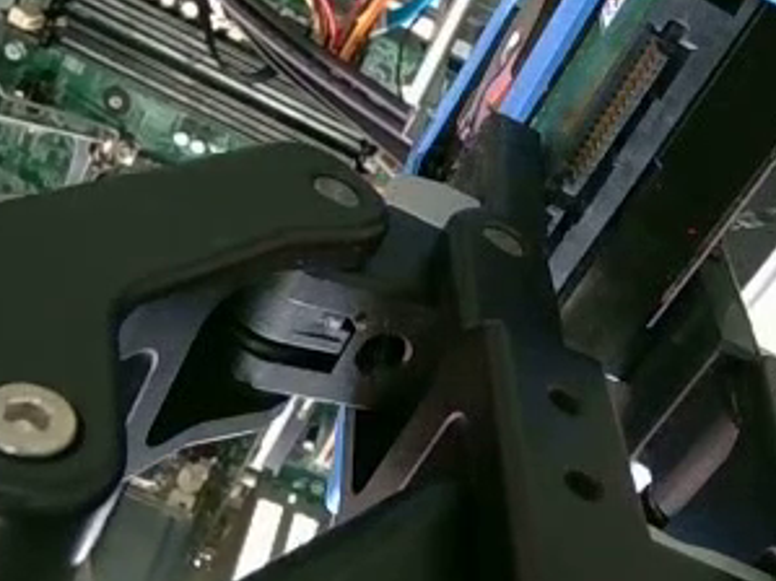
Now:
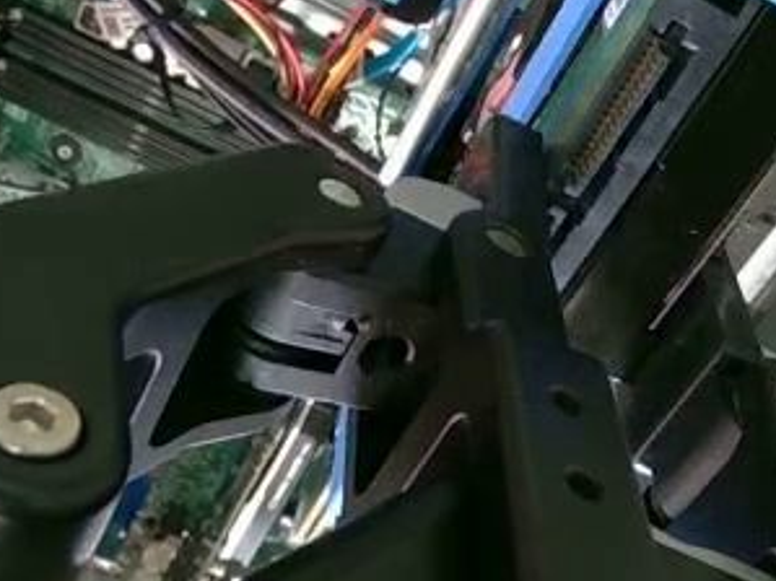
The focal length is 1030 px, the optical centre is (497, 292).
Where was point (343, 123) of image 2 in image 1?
[369, 65]
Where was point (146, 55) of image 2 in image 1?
[192, 13]
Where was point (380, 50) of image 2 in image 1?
[396, 7]
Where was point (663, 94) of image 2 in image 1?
moved
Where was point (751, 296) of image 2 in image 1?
hidden
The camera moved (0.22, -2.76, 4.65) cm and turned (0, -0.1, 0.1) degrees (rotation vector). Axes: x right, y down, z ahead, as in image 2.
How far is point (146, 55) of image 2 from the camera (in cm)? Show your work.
Same point in image 1: (192, 13)
Lens distortion: small
Corrected for the turn = (192, 13) rotated by (0, 0.1, -0.1) degrees = (193, 14)
Disparity in x = 193 − 146 = 47 px
Pixels from centre = 193 − 497 = -304 px
Depth = (focal length × move right − pixels from centre × move ahead) / disparity = (1030 × 0.22 − (-304) × 4.65) / 47 = (226.6 − (-1413.6)) / 47 = 1640.2 / 47 = 34.9 cm
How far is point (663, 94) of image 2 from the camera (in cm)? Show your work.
Same point in image 1: it moved, so can't triangulate
Estimated depth ≈ 13.1 cm
